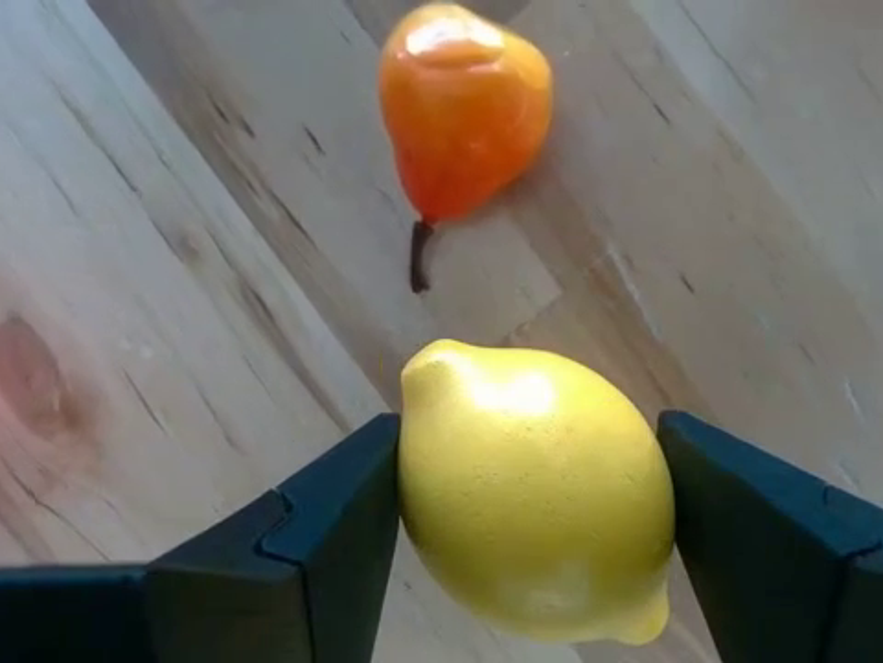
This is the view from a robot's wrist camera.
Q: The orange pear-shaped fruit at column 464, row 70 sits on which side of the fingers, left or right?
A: left
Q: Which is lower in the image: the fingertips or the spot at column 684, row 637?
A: the spot at column 684, row 637
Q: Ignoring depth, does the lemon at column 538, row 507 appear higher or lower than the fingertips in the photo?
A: lower
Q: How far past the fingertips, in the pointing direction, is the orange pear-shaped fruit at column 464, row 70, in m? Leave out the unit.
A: 0.008
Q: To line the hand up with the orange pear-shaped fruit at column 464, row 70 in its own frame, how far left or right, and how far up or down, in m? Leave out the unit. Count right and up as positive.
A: (-0.014, 0.061)
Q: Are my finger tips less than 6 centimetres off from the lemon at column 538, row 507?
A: yes
